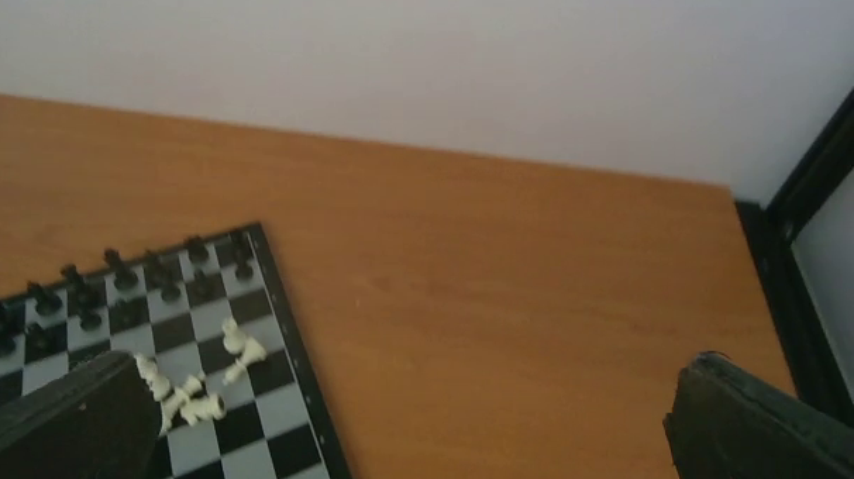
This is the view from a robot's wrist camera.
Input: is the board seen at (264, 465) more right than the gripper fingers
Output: no
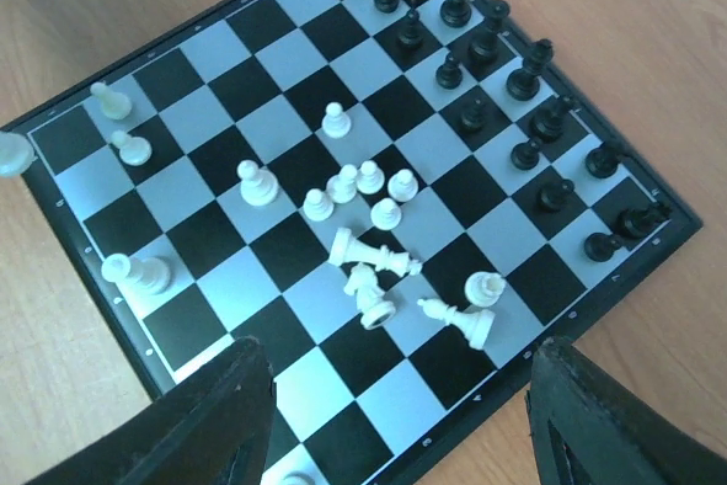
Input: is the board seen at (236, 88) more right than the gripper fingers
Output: no
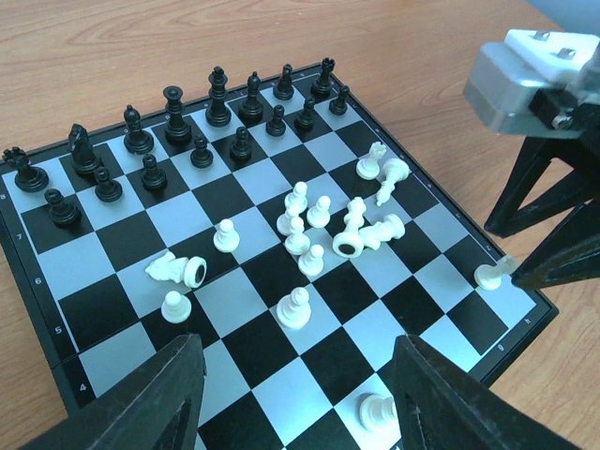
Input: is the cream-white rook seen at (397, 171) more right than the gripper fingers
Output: yes
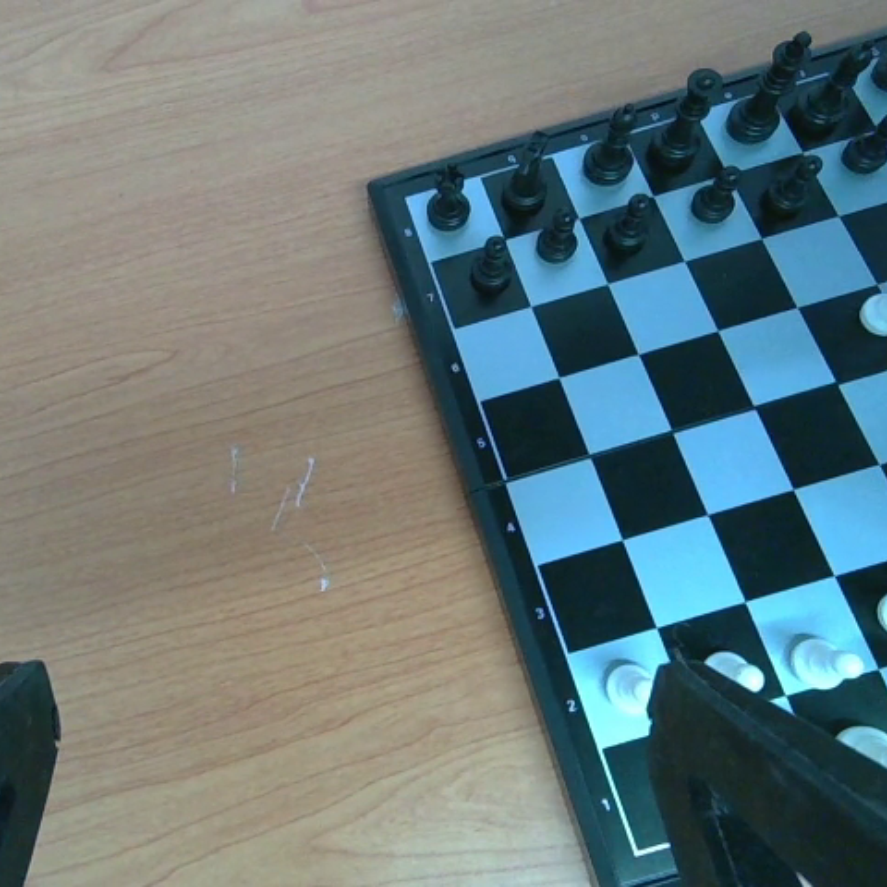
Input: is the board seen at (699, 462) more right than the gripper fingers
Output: yes
